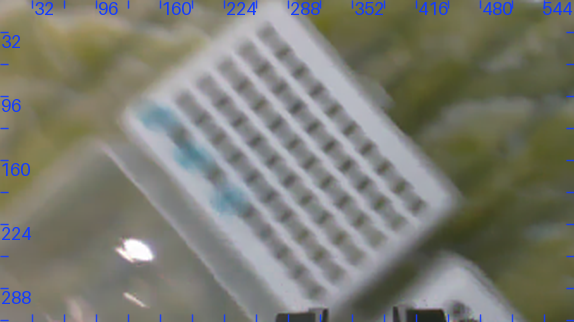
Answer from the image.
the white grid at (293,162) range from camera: 31.9 cm.
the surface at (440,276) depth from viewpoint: 32.3 cm.
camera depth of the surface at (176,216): 32.6 cm.
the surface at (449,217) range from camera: 32.2 cm.
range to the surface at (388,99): 32.1 cm.
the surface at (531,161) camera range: 31.9 cm.
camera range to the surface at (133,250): 32.9 cm.
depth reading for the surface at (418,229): 32.2 cm.
